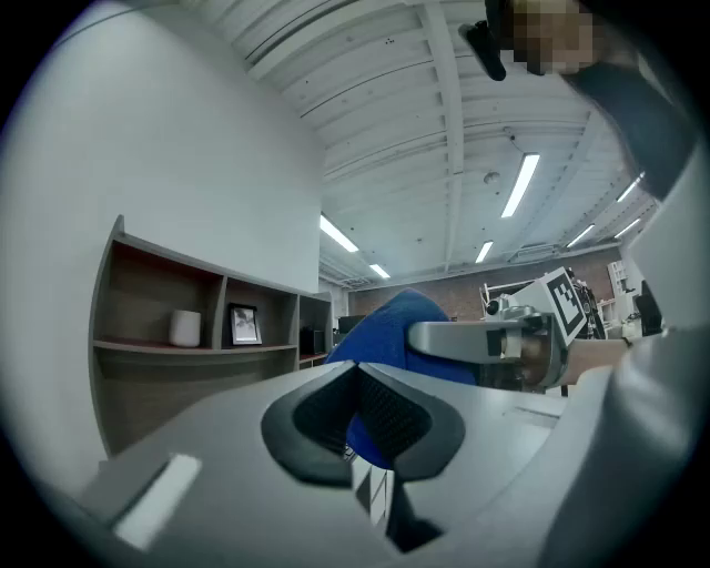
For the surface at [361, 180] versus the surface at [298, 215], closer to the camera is the surface at [298, 215].
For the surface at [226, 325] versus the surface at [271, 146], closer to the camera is the surface at [226, 325].
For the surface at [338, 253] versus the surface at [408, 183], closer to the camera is the surface at [408, 183].
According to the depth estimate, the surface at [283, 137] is 0.927 m from the camera.
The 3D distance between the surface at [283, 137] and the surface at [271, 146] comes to 0.222 m.
